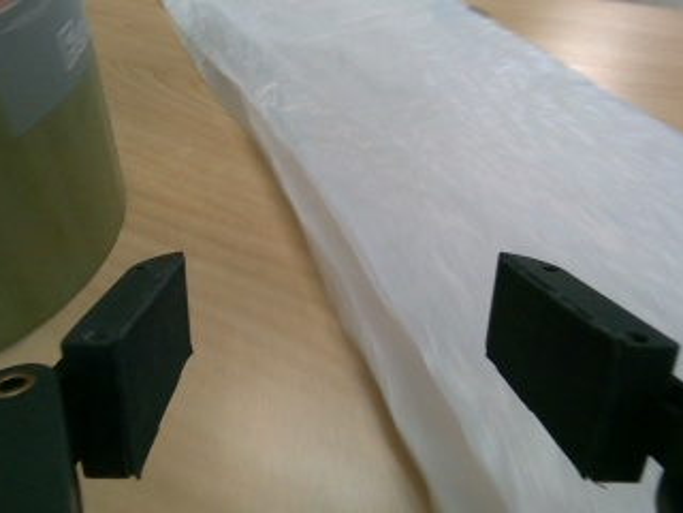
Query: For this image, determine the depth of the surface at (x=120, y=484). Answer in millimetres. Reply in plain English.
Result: From the lens, the surface at (x=120, y=484) is about 129 millimetres away.
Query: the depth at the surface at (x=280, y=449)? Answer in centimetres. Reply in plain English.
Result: The camera sees the surface at (x=280, y=449) at a depth of 14.0 centimetres.
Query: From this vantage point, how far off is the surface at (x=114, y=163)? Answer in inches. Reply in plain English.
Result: The surface at (x=114, y=163) is at a depth of 7.3 inches.
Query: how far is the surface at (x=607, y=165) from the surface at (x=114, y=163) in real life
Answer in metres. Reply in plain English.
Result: The distance separating the surface at (x=114, y=163) and the surface at (x=607, y=165) is roughly 0.236 metres.
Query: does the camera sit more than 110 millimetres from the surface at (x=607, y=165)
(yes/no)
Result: Yes
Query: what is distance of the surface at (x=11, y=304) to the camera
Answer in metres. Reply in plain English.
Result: Measured from the camera, the surface at (x=11, y=304) is 0.146 metres away.
